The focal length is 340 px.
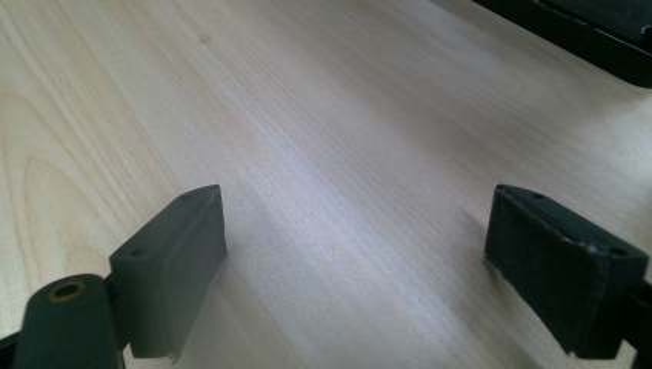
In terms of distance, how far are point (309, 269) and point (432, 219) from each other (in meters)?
0.042

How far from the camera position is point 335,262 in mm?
101

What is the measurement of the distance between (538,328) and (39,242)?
15.1 cm

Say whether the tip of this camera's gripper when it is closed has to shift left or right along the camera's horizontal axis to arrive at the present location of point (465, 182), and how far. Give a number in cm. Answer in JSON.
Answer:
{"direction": "right", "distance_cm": 3.8}

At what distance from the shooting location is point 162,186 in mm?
114

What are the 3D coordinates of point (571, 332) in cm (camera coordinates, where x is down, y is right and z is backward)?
(2.9, 4.8, -6.5)

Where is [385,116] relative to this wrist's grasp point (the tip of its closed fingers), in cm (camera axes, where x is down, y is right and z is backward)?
(-3.2, 1.4, -1.5)

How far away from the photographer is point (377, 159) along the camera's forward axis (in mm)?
118

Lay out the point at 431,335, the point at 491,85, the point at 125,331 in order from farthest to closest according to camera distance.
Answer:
1. the point at 491,85
2. the point at 431,335
3. the point at 125,331

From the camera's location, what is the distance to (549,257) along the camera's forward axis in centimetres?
6.9

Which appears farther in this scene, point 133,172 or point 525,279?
point 133,172

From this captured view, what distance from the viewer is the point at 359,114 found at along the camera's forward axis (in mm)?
128

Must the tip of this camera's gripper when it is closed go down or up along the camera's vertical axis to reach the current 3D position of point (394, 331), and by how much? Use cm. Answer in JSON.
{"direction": "down", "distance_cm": 3.4}

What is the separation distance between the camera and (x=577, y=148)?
0.119m

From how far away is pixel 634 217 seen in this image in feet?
0.347

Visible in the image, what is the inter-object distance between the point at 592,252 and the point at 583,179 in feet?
0.221

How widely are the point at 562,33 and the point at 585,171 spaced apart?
66 millimetres

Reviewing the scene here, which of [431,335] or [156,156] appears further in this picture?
[156,156]

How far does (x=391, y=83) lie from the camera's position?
0.444 ft

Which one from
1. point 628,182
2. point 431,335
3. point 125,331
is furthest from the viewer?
point 628,182

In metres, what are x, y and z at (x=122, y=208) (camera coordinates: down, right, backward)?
(0.008, -0.067, -0.110)

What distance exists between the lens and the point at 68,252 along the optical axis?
0.337 feet

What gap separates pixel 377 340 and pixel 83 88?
0.485 ft

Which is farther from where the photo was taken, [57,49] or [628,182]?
[57,49]

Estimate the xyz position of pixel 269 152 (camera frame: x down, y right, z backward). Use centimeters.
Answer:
(-1.1, -2.0, -12.0)

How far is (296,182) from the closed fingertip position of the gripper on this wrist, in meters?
0.020
